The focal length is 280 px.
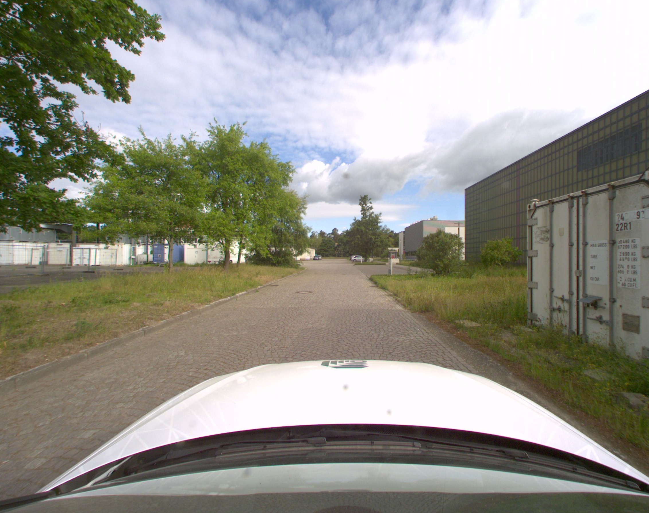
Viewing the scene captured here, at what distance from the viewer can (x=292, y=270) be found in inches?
1012

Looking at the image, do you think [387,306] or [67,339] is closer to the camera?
[67,339]

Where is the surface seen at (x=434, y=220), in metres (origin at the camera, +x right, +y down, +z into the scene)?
(26.68, -8.68, 65.69)

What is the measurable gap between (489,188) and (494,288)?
24889mm

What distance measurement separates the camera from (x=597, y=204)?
3988 millimetres

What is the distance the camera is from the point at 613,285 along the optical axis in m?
3.75

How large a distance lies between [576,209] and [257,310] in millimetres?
7719

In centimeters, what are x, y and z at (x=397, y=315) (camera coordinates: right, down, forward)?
(191, 150, 711)

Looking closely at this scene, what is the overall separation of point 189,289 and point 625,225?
39.2 ft

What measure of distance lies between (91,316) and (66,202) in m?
2.96

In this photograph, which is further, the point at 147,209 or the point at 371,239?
the point at 371,239

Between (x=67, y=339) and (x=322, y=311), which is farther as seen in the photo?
(x=322, y=311)

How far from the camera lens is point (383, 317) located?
6.87 metres

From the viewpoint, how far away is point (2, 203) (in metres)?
5.83

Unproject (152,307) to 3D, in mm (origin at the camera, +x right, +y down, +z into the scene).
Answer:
(-4344, 1284, 7352)

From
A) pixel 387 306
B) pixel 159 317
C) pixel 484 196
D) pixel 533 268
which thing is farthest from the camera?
pixel 484 196

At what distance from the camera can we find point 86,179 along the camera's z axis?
20.3ft

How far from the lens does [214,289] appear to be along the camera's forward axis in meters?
11.0

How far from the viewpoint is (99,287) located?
1032 centimetres

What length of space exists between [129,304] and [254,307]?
3172 millimetres

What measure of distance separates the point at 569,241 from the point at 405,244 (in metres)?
70.0

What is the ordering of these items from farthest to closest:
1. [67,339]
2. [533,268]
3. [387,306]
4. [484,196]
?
[484,196], [387,306], [533,268], [67,339]

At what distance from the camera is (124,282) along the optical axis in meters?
10.9
